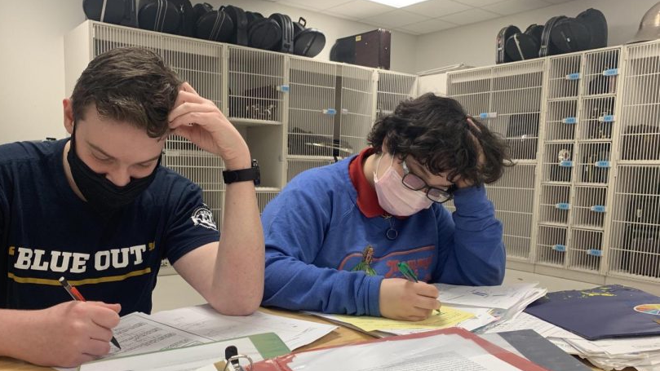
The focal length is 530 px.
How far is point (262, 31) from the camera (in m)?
4.008
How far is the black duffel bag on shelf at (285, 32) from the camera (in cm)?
414.1
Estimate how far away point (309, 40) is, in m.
4.297
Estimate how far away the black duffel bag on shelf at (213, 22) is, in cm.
379.5
